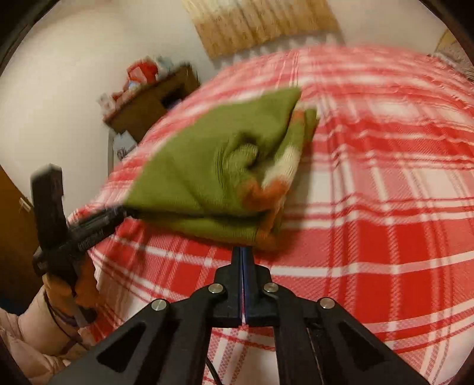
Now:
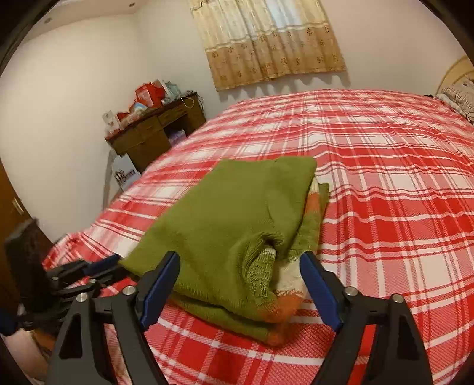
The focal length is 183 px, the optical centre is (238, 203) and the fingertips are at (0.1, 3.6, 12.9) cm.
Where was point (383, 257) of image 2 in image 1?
[377, 165]
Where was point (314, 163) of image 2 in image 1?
[299, 90]
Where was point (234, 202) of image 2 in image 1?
[223, 127]
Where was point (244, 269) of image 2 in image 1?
[223, 161]
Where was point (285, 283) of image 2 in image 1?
[269, 175]
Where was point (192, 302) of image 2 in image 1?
[183, 219]
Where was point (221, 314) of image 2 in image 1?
[210, 224]
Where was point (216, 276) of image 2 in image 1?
[199, 179]
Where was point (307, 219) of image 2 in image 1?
[291, 128]
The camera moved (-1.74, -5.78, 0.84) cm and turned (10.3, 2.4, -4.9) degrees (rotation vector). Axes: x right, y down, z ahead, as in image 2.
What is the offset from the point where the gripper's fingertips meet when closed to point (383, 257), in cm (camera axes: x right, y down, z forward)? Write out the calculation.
Same point in image 1: (377, 165)
Lens distortion: too large to triangulate
Depth by eye: about 14.2 cm
Right of the camera: about 15.4 cm
Down from the camera: about 5.8 cm
Offset = (right, down, depth) - fingertips = (15.4, 5.8, 14.2) - (0.1, 3.6, 12.9) = (15.3, 2.2, 1.3) cm
Is that point where the fingertips would close? no
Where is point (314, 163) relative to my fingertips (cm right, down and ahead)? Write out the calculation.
Same point in image 1: (299, 90)
Lens distortion: too large to triangulate
Depth by eye: about 24.0 cm
Right of the camera: about 10.9 cm
Down from the camera: about -5.6 cm
Offset = (right, down, depth) - fingertips = (10.9, -5.6, 24.0) - (0.1, 3.6, 12.9) = (10.8, -9.2, 11.1) cm
Is that point where the fingertips would close? no
